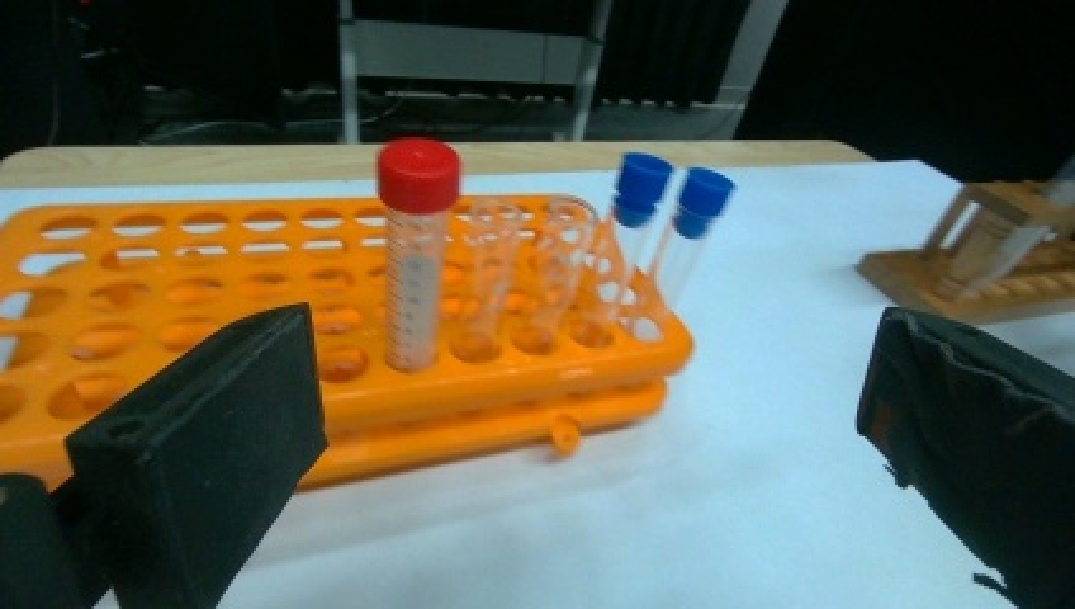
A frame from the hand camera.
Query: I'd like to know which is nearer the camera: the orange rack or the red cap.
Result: the red cap
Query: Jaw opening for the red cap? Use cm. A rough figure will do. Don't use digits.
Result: two centimetres
